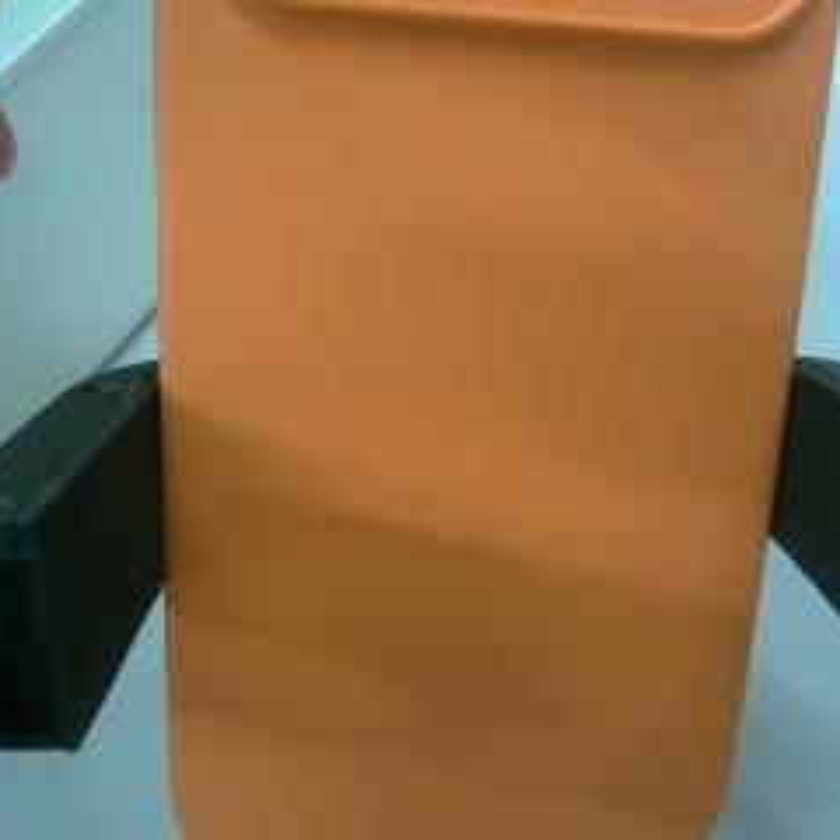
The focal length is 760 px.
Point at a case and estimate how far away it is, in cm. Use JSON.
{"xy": [477, 400], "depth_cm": 8.2}
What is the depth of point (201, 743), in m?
0.087
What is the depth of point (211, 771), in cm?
8.7
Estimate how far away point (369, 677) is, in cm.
8.4
